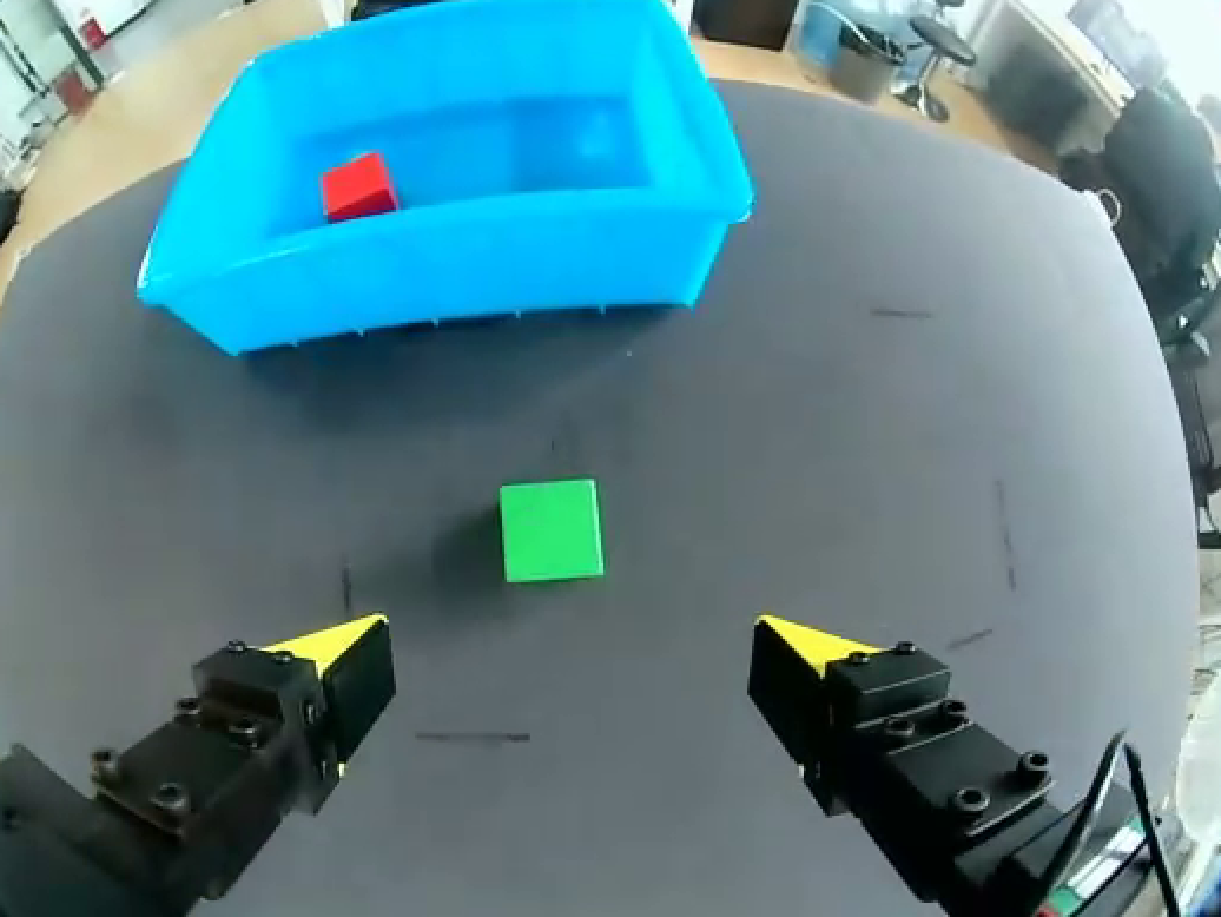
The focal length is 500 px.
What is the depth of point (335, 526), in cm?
17.6
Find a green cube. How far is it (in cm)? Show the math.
Position in the image: (550, 517)
Edge pixels: (504, 535), (600, 527)
Apparent size = √((600 - 504)² + (535 - 527)²) = 96 px
True size ≈ 3.0 cm
Distance = focal length × true size / apparent size = 500 × 3.0 / 96 = 15.6 cm
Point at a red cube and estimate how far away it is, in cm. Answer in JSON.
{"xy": [357, 187], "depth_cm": 18.0}
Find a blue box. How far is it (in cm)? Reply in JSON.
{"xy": [550, 128], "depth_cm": 22.7}
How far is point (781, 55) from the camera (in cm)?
131.1
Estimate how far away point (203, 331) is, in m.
0.162
